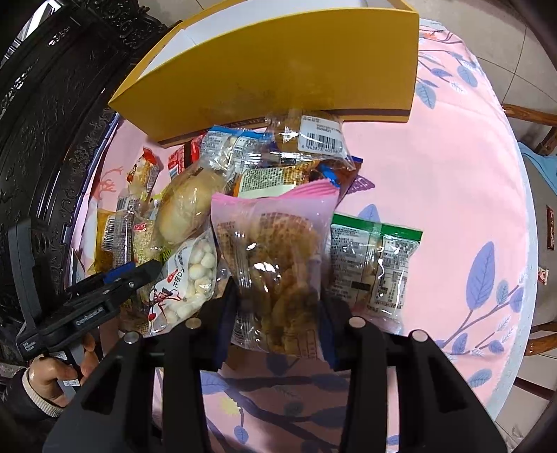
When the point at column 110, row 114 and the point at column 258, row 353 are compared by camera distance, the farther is the point at column 110, row 114.
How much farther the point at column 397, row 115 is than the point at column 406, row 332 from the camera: 3.6 centimeters.
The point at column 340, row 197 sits 16.5 centimeters from the camera.
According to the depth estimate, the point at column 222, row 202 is 11.4 centimeters from the camera.
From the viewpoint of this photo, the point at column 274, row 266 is 10.1 centimeters away.
